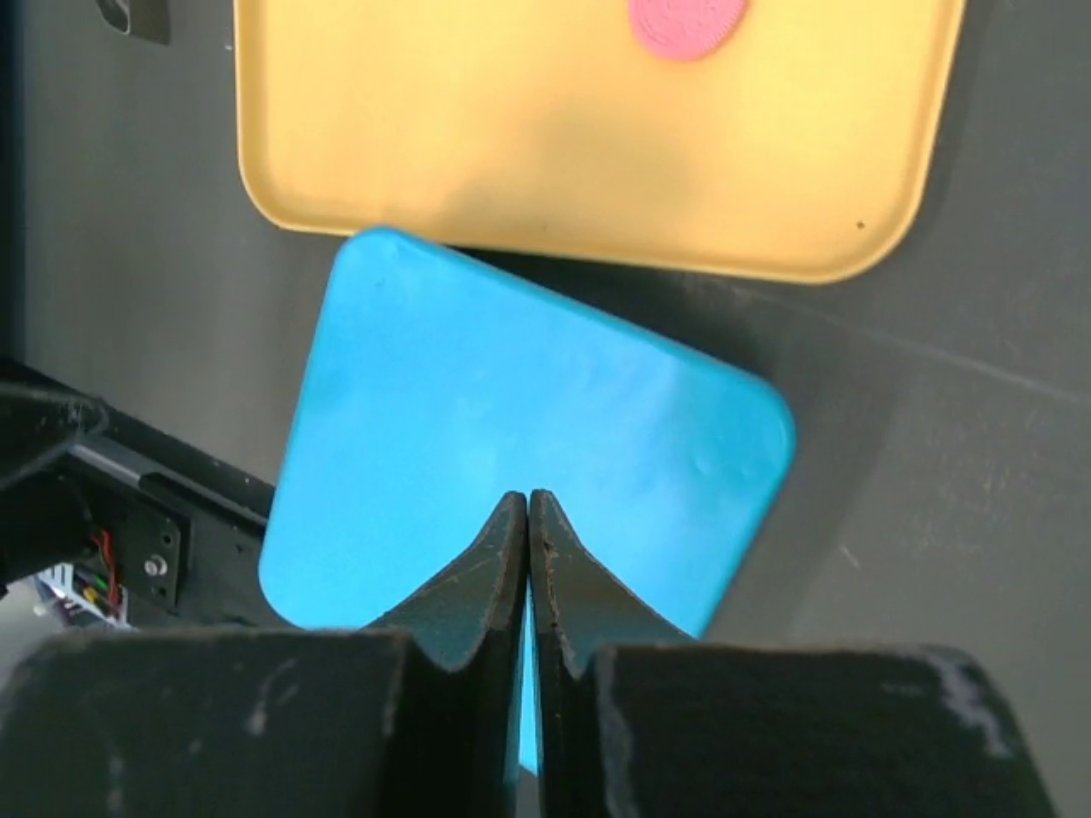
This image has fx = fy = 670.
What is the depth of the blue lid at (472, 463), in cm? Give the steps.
Real size ≈ 18.7 cm
Opposite edges: (296, 414), (749, 540)
Size in the image = √((749 − 296)² + (540 − 414)²) = 470 px
Depth = focal length × real size / size in the image = 670 × 18.7 / 470 = 26.7 cm
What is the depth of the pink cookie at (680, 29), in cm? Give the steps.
Real size ≈ 3.8 cm
Opposite edges: (633, 29), (733, 29)
Size in the image = 733 − 633 = 100 px
Depth = focal length × real size / size in the image = 670 × 3.8 / 100 = 25.5 cm
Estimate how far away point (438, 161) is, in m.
0.305
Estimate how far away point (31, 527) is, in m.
0.405
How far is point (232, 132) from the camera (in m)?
0.346
